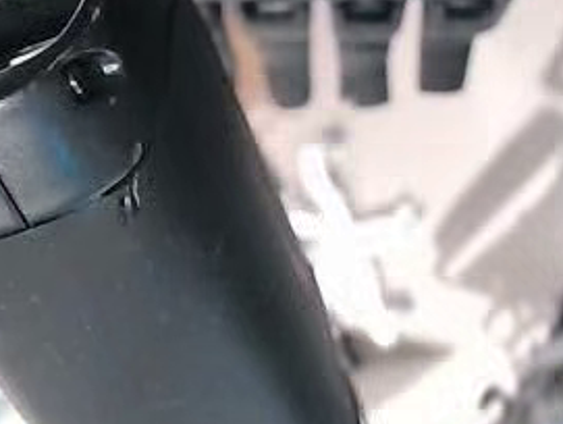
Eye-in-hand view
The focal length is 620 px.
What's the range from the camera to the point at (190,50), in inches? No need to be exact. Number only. 3
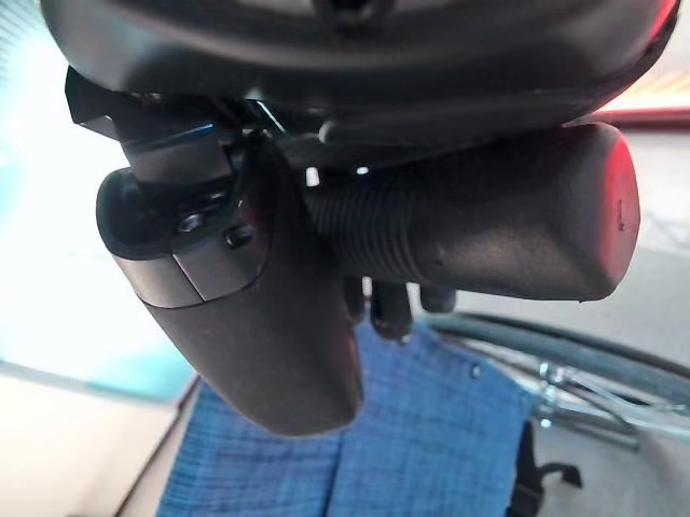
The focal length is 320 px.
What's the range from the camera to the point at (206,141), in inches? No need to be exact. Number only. 2
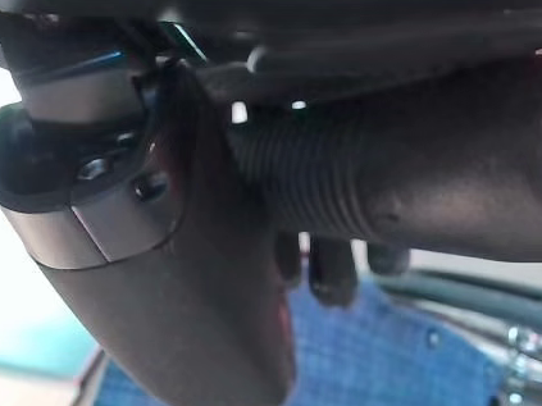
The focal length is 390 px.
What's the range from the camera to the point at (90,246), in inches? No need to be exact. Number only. 2
